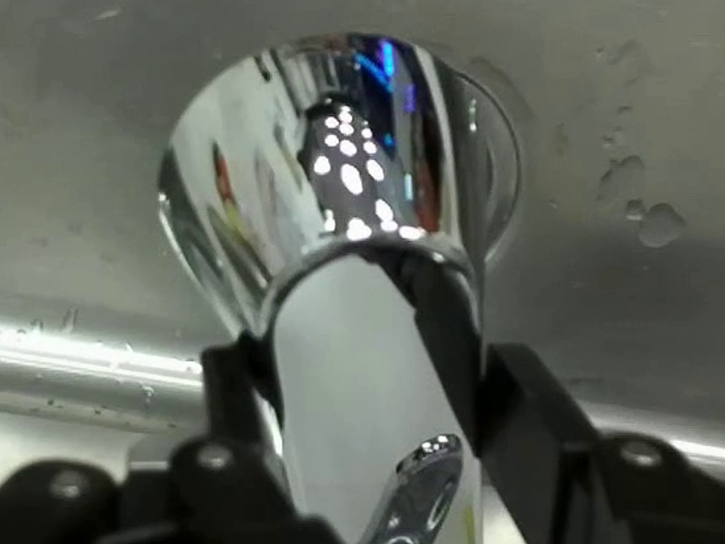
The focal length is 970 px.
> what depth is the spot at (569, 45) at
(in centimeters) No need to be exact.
48
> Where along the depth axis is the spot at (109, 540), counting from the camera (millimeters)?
110
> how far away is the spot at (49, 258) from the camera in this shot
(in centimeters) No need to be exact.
45
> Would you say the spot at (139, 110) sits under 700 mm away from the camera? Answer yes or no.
yes
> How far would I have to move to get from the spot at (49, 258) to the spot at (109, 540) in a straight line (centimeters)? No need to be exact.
36
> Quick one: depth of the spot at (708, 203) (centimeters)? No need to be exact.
52
